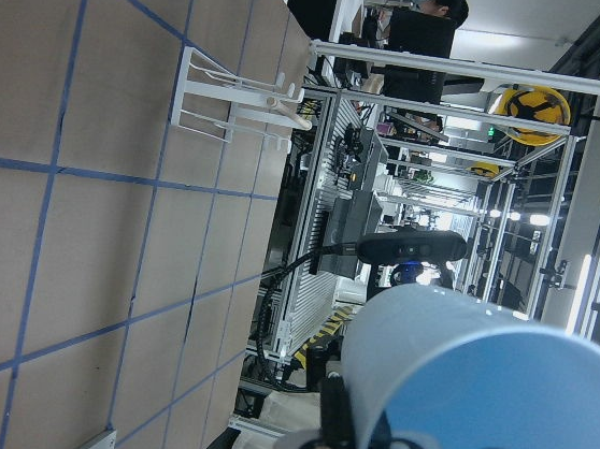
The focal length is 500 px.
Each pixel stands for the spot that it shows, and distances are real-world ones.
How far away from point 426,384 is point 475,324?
0.220 ft

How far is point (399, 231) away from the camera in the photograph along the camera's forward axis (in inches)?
16.18

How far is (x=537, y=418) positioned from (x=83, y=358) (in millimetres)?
717

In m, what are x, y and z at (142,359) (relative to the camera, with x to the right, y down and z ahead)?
(-0.289, 0.248, 0.916)

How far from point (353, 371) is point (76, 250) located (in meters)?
0.611

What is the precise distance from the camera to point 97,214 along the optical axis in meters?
0.696

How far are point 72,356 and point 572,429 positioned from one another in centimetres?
71.0

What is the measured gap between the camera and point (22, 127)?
1.772ft

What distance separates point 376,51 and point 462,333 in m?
1.404

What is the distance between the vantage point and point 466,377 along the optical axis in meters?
0.178

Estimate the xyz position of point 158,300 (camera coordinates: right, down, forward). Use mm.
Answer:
(-262, 140, 926)

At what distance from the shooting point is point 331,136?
2137 millimetres

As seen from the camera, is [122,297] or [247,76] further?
[247,76]

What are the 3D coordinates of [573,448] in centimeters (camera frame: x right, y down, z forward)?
(7.9, 6.5, 14.2)

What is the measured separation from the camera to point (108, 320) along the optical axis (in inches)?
30.74

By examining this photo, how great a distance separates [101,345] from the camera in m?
0.779

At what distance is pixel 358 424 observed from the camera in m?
0.127

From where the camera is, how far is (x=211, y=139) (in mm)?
986

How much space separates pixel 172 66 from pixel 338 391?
746mm

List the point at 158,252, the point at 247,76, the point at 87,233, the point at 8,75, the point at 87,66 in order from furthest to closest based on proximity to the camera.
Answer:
the point at 247,76, the point at 158,252, the point at 87,233, the point at 87,66, the point at 8,75

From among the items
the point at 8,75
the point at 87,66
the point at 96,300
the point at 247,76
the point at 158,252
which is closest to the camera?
the point at 8,75

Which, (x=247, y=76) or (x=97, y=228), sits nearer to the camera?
(x=97, y=228)

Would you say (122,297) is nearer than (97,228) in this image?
No
